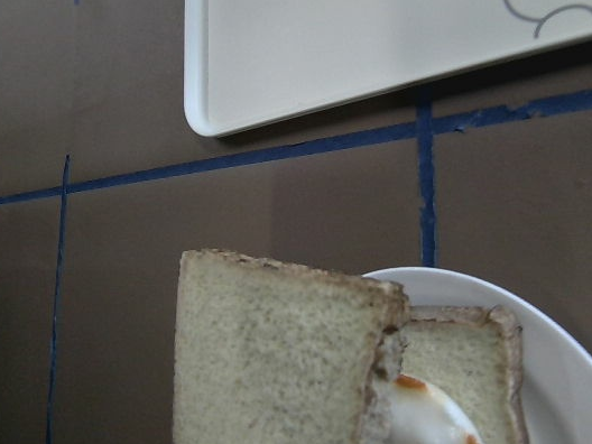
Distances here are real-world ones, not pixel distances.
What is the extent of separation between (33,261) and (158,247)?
0.711 ft

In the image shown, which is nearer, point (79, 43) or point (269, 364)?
point (269, 364)

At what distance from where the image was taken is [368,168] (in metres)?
0.33

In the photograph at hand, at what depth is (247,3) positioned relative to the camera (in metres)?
0.41

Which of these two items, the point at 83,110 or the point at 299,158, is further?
the point at 83,110

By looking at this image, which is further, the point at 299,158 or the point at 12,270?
the point at 12,270

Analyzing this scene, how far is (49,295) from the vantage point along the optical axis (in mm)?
551

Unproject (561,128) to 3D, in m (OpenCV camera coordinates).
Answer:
(0.135, -0.048, 0.258)

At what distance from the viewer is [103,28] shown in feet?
1.75

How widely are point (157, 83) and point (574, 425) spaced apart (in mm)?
409

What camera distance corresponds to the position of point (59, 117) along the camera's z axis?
572mm

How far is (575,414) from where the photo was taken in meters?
0.22

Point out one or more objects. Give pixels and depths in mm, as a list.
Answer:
- plate (582,384): 218 mm
- bread (273,362): 167 mm

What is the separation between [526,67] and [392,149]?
0.09 m

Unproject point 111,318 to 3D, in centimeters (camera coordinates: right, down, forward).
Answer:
(-16.8, 8.8, 48.0)

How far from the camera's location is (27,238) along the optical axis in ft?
1.95

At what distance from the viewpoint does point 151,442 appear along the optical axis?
0.43m

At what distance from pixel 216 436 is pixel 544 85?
0.23m
